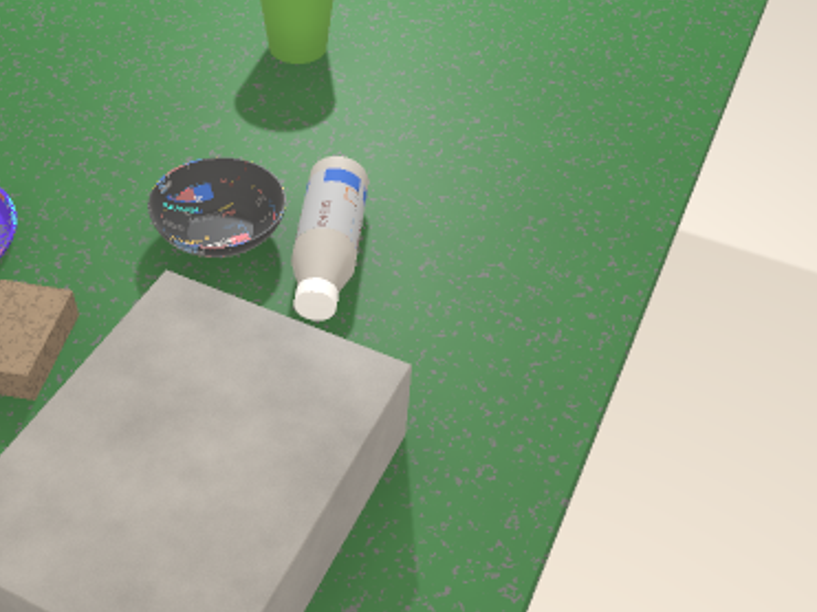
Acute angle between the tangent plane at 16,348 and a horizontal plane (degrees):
0
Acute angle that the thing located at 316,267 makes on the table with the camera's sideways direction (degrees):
86
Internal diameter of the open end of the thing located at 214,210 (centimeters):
10
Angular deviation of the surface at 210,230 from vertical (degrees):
90
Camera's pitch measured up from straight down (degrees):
43
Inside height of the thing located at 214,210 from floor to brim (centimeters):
3
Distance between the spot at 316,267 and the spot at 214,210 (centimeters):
13
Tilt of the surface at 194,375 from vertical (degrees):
90
